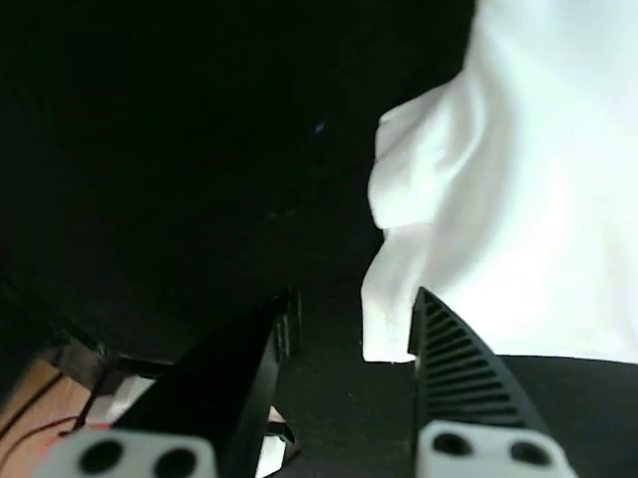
What depth does the camera see the spot at pixel 570,296 at?
The distance between the lens and the spot at pixel 570,296 is 15.2 centimetres.

Estimate the camera's range to the spot at pixel 251,386.
The camera's distance to the spot at pixel 251,386 comes out to 9.2 centimetres.

If you measured straight from the spot at pixel 67,203 to the spot at pixel 251,386 with a ruler, what would you get?
The segment joining the spot at pixel 67,203 and the spot at pixel 251,386 has a length of 10.7 centimetres.

Need the closer of the spot at pixel 48,83 and the spot at pixel 67,203 to the camera.
The spot at pixel 48,83 and the spot at pixel 67,203 differ in depth, and the closer of them is the spot at pixel 48,83.

please estimate depth for the spot at pixel 413,87
Seen from the camera, the spot at pixel 413,87 lies at a depth of 11.3 centimetres.

Which one's nearer, the spot at pixel 191,321 or the spot at pixel 525,265?
Of the spot at pixel 525,265 and the spot at pixel 191,321, the one nearer the lens is the spot at pixel 525,265.

Please compute the straight-line distance between the spot at pixel 48,83 and the spot at pixel 413,87.
The estimated distance from the spot at pixel 413,87 to the spot at pixel 48,83 is 10.1 centimetres.

